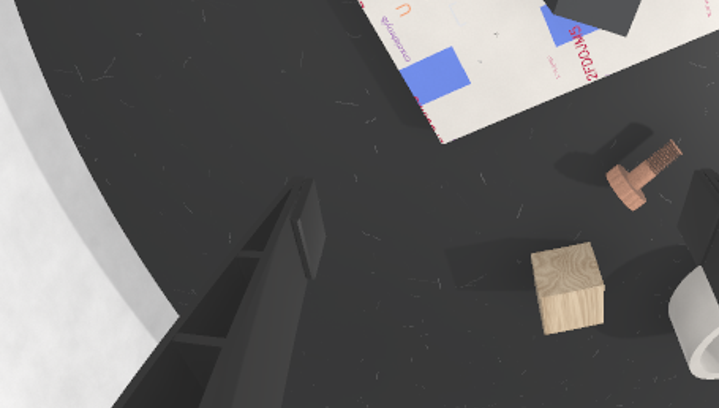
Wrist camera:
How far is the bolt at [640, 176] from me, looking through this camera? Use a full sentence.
The estimated depth of the bolt at [640, 176] from the camera is 21.2 cm.
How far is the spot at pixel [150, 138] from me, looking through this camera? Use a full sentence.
The estimated depth of the spot at pixel [150, 138] from the camera is 25.4 cm.
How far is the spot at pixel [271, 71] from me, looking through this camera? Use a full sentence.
The estimated depth of the spot at pixel [271, 71] from the camera is 22.0 cm.
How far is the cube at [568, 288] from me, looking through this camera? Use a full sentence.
The estimated depth of the cube at [568, 288] from the camera is 24.4 cm.
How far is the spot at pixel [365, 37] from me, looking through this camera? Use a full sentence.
The estimated depth of the spot at pixel [365, 37] from the camera is 20.4 cm.
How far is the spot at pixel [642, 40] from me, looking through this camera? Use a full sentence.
The estimated depth of the spot at pixel [642, 40] from the camera is 17.3 cm.
